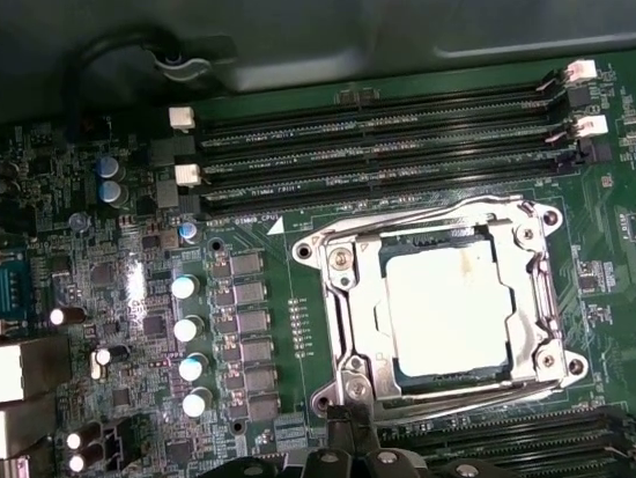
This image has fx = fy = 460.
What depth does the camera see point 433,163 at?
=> 6.8 inches
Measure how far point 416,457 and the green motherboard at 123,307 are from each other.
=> 4.5 inches
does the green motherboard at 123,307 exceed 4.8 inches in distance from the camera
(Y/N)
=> Y
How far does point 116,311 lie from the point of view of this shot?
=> 6.6 inches
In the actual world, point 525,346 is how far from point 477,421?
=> 1.3 inches
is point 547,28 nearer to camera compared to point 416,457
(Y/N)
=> N
